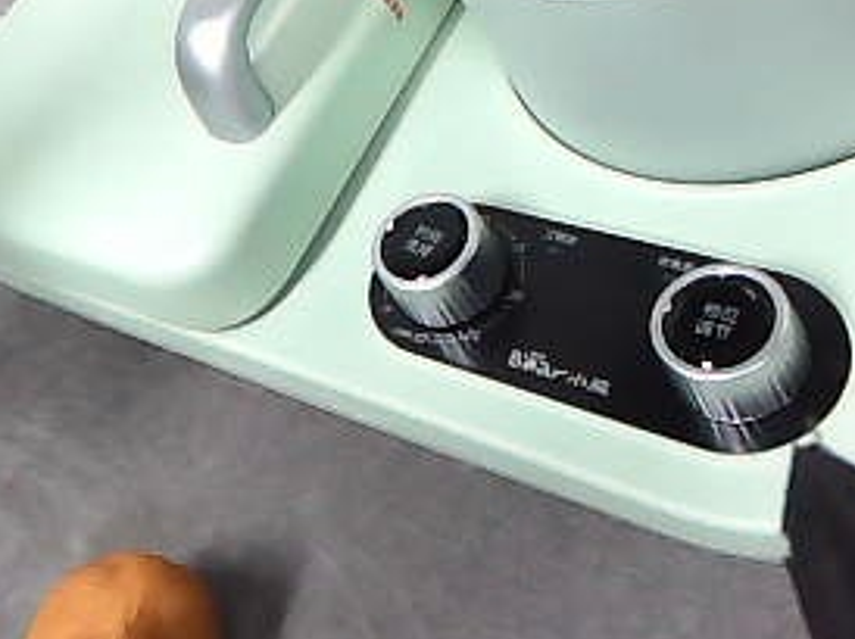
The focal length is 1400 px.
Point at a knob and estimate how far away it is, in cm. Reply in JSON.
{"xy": [441, 260], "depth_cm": 38.3}
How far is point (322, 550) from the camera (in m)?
0.436
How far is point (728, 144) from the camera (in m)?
0.365
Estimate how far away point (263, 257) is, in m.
0.419
